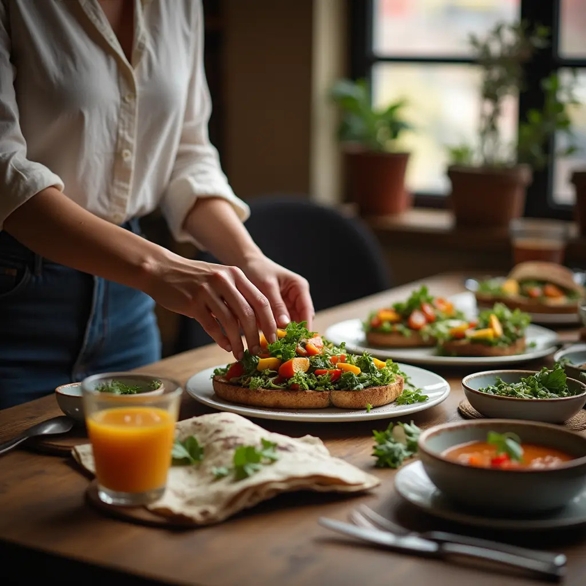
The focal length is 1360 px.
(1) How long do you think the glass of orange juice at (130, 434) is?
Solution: 111mm
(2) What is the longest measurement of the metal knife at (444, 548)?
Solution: 197mm
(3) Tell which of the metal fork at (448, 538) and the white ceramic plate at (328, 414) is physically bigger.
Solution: The white ceramic plate
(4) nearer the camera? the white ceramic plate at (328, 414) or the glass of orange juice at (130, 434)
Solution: The glass of orange juice
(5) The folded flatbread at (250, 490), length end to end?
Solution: 253mm
